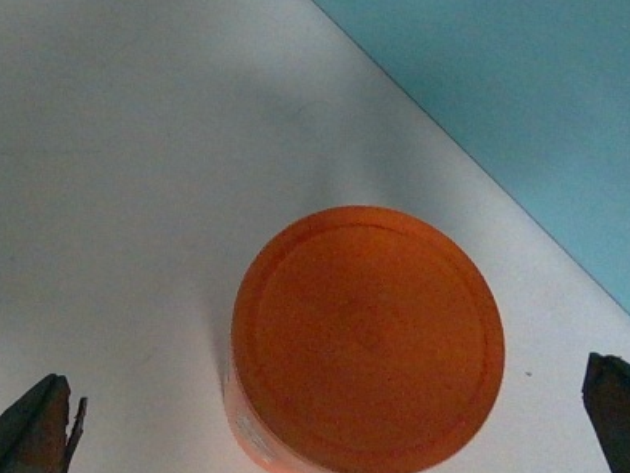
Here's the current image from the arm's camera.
Prompt: Which has more distance from the camera: the spot at pixel x=29, y=55 or the spot at pixel x=209, y=416?
Response: the spot at pixel x=29, y=55

Prompt: Which has more distance from the camera: the spot at pixel x=202, y=226 or the spot at pixel x=295, y=291?
Response: the spot at pixel x=202, y=226

Prompt: Which has more distance from the camera: the spot at pixel x=88, y=281 or the spot at pixel x=287, y=88?
Response: the spot at pixel x=287, y=88

Prompt: How much distance lies between the spot at pixel x=295, y=291 and the spot at pixel x=287, y=88, point to point?
Response: 12.9 cm

Prompt: what depth is the spot at pixel x=337, y=79 at
Response: 22.5 cm

Prompt: Could you tell me how far apart the spot at pixel x=209, y=416 and the spot at pixel x=337, y=79 really are?
Response: 12.2 cm

Prompt: For the log: distance between the spot at pixel x=88, y=281 and the spot at pixel x=202, y=226?
Response: 3.8 cm

